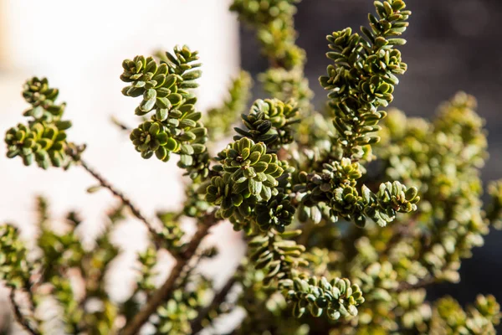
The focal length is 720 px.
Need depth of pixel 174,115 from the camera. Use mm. 292
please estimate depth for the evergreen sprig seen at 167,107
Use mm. 287
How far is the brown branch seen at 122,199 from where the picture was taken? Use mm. 337
